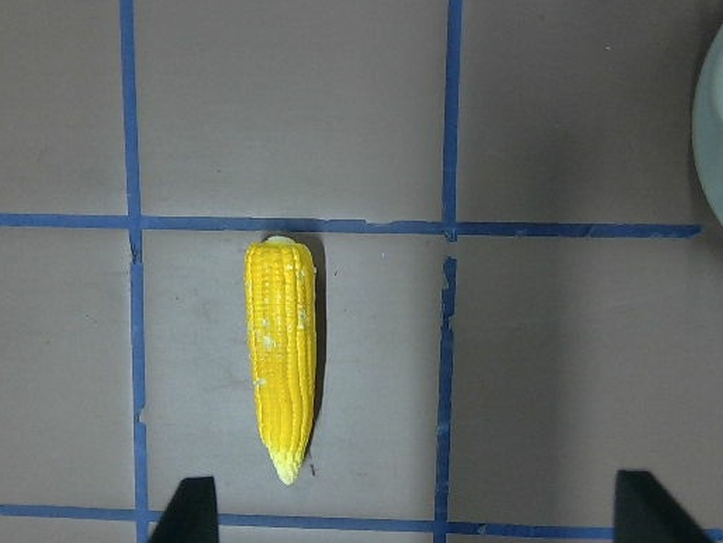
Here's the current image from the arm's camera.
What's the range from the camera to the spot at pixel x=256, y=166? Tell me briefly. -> Its depth is about 48.3 cm.
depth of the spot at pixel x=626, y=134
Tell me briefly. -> That's 47.0 cm.
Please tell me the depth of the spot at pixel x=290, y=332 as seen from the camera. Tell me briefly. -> Roughly 45.4 cm.
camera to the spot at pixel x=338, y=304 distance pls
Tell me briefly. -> Approximately 49.7 cm.
